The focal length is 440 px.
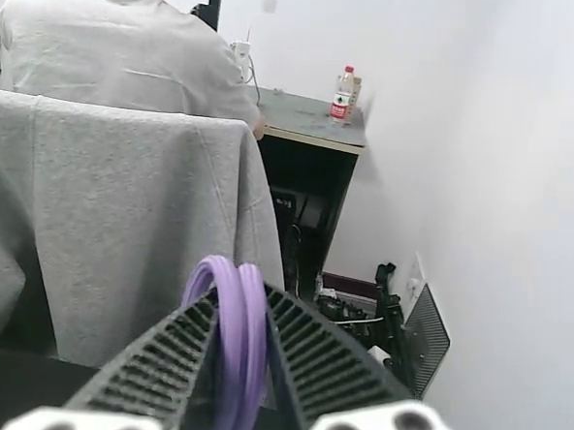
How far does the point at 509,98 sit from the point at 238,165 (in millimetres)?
778

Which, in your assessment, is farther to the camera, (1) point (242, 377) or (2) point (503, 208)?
(2) point (503, 208)

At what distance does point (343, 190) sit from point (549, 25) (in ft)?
2.803

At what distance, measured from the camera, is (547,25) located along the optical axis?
95.5 cm

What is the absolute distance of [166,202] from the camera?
2.001 feet

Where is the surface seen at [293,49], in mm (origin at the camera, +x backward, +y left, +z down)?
(-1764, -25, -667)

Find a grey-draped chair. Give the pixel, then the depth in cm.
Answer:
(95,204), 56.7 cm

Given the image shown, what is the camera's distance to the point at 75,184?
55.0 centimetres

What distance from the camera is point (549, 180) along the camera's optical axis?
0.841 meters

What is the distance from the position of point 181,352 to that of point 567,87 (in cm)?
97.3

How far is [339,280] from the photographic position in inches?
71.22

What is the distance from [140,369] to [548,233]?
2.890 ft

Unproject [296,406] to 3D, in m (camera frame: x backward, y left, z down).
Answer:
(-0.085, -0.002, 0.037)

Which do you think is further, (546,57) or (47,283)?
(546,57)

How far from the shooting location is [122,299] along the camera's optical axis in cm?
64.1

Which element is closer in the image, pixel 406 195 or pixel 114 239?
pixel 114 239

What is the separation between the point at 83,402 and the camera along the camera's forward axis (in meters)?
0.083

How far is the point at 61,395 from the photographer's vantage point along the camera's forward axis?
1.349 feet
